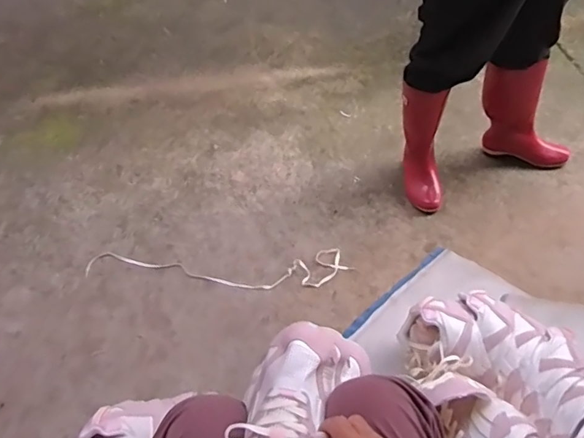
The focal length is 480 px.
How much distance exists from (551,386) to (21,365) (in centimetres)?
113.1

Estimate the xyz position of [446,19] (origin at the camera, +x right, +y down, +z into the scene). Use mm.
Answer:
(299, -386, 924)

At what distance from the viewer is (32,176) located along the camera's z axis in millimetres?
1593

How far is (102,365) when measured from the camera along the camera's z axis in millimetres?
1104

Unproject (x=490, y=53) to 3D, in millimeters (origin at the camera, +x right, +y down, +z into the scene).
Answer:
(407, -341, 979)

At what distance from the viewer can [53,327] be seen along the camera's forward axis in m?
1.19

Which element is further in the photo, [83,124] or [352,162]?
[83,124]

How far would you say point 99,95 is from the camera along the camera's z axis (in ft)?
6.28

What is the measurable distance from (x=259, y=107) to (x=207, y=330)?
0.92 metres

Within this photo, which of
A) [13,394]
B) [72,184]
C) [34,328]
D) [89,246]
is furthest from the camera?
[72,184]

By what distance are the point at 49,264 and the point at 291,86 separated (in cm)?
103.4

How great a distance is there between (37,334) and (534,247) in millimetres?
1257

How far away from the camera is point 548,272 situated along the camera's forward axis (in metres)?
1.13

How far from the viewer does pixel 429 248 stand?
1.21 metres

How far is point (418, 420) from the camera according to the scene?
0.56 m

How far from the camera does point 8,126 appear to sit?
6.244 ft

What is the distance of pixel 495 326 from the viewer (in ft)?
2.85

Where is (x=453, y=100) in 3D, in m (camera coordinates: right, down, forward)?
(0.559, -0.409, 1.654)

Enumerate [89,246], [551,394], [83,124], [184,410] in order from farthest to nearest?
[83,124], [89,246], [551,394], [184,410]

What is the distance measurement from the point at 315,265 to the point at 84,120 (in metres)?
1.13

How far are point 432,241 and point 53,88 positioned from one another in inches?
70.38

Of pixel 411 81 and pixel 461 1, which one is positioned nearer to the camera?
pixel 461 1

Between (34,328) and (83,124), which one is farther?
(83,124)
